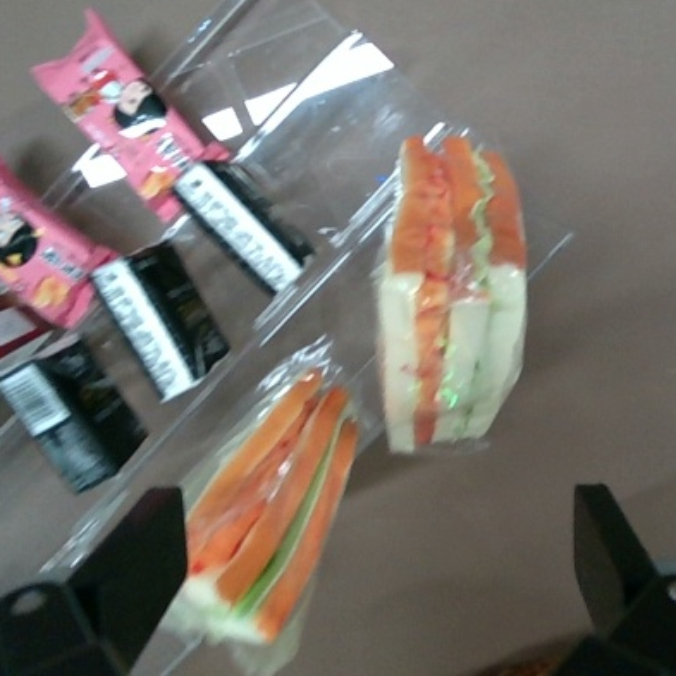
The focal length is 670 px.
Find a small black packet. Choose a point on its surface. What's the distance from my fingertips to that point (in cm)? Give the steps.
Where the fingertips would meet: pixel (385, 492), depth ≈ 15.5 cm
Small black packet: pixel (66, 401), depth ≈ 33.2 cm
Ahead = object depth - fingertip depth = 33.2 - 15.5 = 17.7 cm
Right of the fingertips ≈ -17.2 cm
Down from the fingertips ≈ 1.6 cm
Distance = √(ahead² + right² + down²) = √(17.7² + (-17.2)² + 1.6²) = 24.7 cm
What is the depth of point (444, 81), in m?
0.458
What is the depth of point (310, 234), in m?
0.467
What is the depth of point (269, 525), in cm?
25.3
